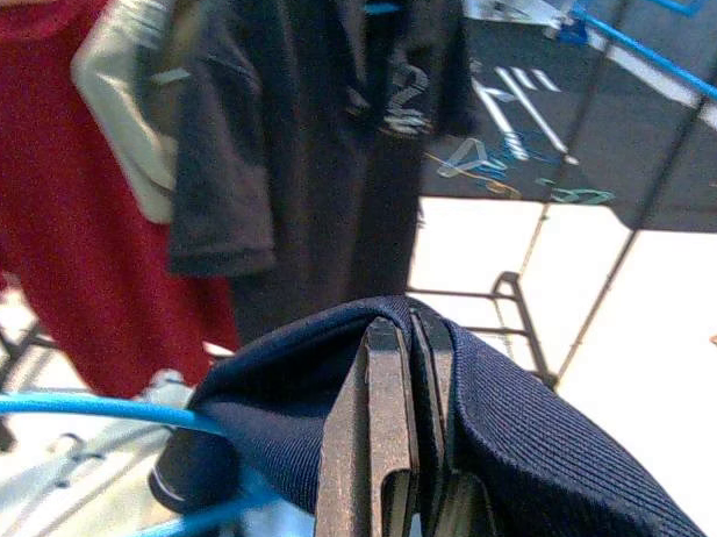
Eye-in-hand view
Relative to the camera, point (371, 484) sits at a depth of 6.2 cm.
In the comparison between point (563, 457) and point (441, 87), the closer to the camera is point (563, 457).
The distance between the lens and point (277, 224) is 49.6 cm.
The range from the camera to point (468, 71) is 63.9 cm.
